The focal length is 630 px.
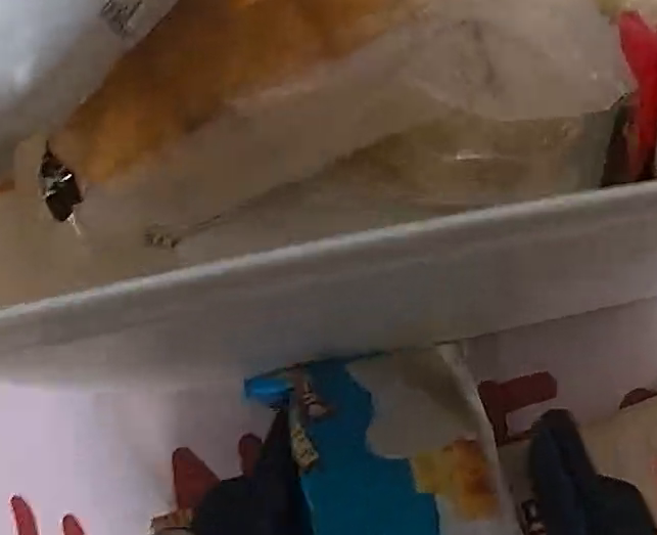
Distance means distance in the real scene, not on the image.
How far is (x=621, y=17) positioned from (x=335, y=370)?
7.6 cm

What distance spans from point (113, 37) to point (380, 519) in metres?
0.082

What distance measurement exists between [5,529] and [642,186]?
0.150 metres

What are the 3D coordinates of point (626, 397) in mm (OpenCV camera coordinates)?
(69, 30, 132)

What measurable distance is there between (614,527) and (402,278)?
0.165 ft

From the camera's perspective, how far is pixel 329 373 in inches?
4.46

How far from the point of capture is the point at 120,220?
11.8 cm

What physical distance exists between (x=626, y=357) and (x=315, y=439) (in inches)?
3.13

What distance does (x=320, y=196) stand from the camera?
13.8 cm

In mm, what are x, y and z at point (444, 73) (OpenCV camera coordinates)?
(16, -28, 86)

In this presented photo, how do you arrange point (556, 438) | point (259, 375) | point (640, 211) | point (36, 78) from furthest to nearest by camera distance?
1. point (259, 375)
2. point (556, 438)
3. point (36, 78)
4. point (640, 211)

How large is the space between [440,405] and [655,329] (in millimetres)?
66

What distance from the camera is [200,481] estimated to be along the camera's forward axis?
0.432 ft

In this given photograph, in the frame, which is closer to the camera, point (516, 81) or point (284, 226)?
point (516, 81)

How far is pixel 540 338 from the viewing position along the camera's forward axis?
0.451 feet

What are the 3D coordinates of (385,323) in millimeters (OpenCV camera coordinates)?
(8, 8, 93)

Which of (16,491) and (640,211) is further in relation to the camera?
(16,491)

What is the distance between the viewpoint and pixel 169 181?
109 millimetres

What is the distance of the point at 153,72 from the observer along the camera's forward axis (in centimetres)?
10.4

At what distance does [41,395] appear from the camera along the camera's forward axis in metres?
0.139

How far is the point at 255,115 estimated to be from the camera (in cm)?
9.7

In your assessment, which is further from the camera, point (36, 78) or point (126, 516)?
point (126, 516)

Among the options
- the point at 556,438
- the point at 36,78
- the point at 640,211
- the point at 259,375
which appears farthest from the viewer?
the point at 259,375
